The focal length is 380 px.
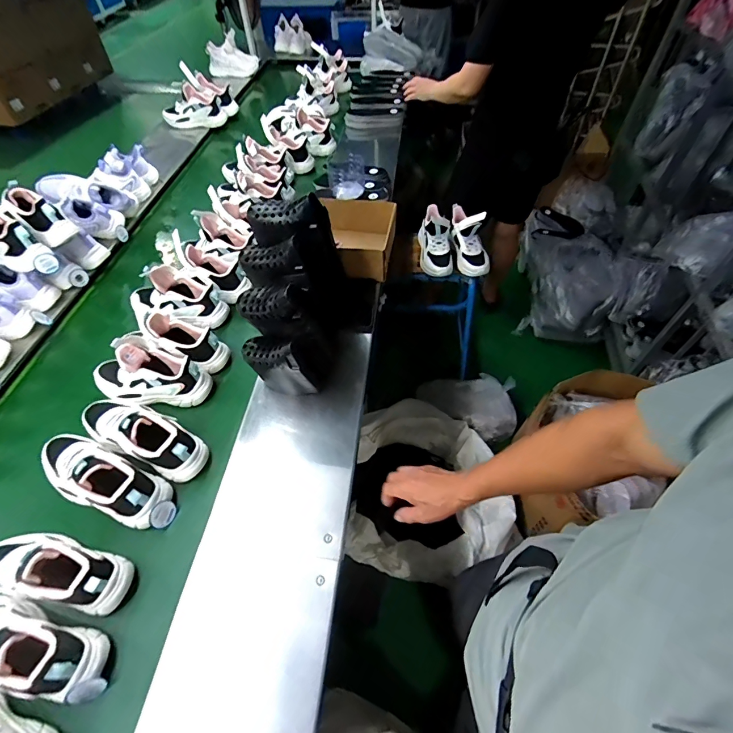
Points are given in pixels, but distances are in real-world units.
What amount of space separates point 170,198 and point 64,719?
1370mm

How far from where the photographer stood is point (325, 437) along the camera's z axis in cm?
76.2

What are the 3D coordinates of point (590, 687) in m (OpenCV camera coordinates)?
(0.147, 0.211, 0.253)

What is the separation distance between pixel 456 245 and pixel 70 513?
115.5cm

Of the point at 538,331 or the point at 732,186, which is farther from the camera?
the point at 538,331

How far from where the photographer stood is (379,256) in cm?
92.6

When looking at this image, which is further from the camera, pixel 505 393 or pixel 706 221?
pixel 505 393

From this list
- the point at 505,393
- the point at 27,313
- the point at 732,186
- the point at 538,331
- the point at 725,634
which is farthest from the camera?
the point at 538,331

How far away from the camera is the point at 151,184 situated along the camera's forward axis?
127.8 cm

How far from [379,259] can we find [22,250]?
804 millimetres

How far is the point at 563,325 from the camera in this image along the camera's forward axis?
1645 mm

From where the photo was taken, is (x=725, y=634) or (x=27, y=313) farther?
(x=27, y=313)

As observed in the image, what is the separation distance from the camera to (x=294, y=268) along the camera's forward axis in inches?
28.39

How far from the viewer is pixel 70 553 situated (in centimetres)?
58.0

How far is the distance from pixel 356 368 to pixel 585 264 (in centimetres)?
108.7

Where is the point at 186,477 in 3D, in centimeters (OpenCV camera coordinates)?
(-33.3, 20.6, 71.5)

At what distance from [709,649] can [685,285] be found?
1472 millimetres

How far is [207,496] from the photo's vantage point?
2.409ft

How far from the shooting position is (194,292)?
0.944 metres

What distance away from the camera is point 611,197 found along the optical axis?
166.2cm

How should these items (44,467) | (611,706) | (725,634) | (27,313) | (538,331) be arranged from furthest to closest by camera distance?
(538,331) > (27,313) > (44,467) > (611,706) > (725,634)

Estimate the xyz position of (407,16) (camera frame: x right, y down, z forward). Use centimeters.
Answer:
(22.9, -194.6, 213.8)

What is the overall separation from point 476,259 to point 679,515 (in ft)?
3.361
